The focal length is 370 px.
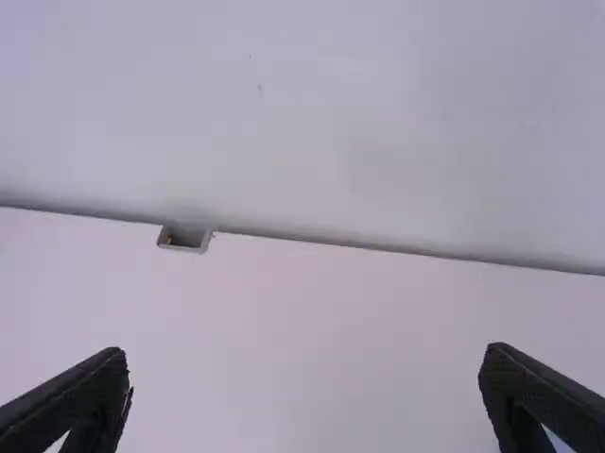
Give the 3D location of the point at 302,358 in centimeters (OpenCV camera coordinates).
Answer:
(-0.1, 13.0, 37.8)

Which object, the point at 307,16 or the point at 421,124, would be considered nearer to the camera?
the point at 307,16

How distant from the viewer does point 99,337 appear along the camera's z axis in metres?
0.396

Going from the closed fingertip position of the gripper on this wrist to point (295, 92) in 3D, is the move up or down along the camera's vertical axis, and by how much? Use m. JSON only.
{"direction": "up", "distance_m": 0.143}

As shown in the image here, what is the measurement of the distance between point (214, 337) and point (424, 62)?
1.055ft

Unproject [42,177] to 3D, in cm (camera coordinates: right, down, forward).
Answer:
(-32.8, -6.7, 46.0)

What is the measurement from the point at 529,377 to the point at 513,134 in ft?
0.868

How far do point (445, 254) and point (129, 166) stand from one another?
38.3 cm

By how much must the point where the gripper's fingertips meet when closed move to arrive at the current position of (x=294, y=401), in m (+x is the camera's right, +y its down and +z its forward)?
(-0.010, 0.131, 0.262)

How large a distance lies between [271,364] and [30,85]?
0.344 m

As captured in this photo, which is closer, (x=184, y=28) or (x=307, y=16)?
(x=307, y=16)

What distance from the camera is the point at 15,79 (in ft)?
1.072

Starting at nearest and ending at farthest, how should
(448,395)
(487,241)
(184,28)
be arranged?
(184,28) < (448,395) < (487,241)

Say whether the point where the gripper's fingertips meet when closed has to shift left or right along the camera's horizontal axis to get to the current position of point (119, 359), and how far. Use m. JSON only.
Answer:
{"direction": "left", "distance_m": 0.047}

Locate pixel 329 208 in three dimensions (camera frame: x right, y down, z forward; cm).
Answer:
(2.9, -2.5, 41.5)

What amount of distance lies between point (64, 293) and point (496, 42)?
1.578ft

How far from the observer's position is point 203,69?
28.4 centimetres

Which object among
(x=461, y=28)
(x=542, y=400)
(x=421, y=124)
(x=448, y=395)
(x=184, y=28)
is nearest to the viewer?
(x=542, y=400)

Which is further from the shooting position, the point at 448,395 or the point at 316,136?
the point at 448,395

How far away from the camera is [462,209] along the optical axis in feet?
1.234

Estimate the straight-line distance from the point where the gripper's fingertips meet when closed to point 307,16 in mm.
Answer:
222

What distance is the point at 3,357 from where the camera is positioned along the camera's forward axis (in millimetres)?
388

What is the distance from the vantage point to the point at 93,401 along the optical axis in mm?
80

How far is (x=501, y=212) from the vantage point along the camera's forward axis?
372 mm

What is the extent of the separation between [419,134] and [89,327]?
0.390 meters

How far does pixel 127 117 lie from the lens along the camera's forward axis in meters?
0.344

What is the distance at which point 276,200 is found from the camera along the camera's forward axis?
0.419m
